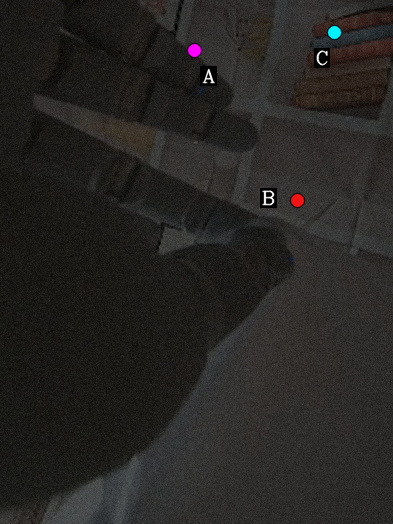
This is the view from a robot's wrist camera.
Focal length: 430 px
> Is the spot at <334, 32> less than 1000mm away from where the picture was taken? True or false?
True
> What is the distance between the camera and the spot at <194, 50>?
634mm
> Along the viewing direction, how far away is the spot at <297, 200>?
627mm
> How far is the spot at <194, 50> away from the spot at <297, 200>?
272mm
